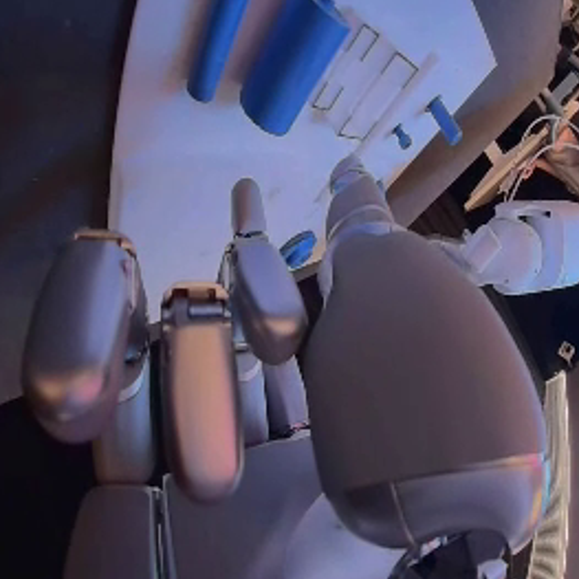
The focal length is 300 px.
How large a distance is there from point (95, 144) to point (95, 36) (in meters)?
0.05

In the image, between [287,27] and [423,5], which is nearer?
[287,27]

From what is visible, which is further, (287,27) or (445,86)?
(445,86)

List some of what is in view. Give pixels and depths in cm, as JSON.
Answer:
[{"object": "thick cylinder", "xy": [293, 60], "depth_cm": 11.9}]

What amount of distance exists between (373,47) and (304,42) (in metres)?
0.06

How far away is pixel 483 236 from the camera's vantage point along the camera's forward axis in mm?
374

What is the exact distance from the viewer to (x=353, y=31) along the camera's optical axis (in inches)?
5.42

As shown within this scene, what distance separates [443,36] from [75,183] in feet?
0.92

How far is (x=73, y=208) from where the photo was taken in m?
0.15

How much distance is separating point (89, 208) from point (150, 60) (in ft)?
0.28

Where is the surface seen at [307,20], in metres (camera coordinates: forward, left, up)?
(0.108, -0.006, 0.094)

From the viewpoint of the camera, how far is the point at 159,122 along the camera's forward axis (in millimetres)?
138

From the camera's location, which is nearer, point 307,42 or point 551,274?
point 307,42

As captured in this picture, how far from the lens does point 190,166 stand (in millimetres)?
178

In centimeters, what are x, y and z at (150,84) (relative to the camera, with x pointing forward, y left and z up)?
(11.8, 6.7, 7.5)

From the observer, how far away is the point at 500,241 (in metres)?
0.36

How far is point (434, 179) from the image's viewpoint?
0.57m

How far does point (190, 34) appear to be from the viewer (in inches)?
4.24
